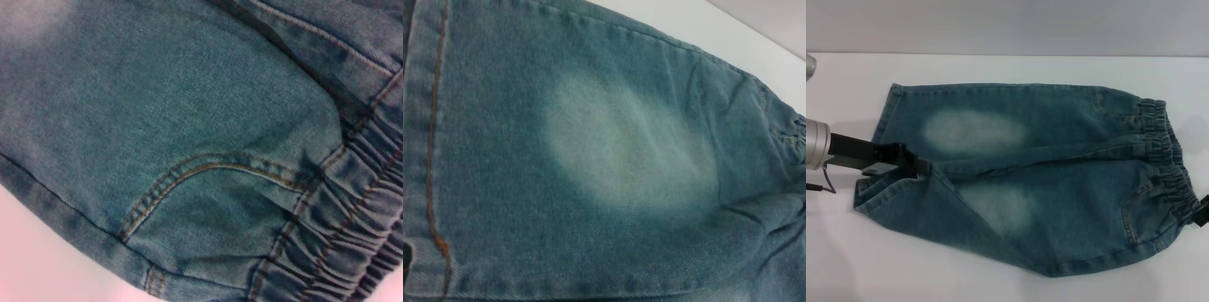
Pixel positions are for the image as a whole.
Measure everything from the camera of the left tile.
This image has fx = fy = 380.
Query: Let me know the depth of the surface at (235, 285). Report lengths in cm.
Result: Roughly 20.8cm.
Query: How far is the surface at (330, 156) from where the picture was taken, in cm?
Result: Depth: 20.1cm.
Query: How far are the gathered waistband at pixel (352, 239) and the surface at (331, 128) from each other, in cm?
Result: Roughly 5.8cm in a straight line.
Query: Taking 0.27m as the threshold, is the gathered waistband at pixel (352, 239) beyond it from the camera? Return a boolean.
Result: false
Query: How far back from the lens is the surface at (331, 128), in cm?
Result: Looks like 20.4cm.
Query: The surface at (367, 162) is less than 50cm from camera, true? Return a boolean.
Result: true
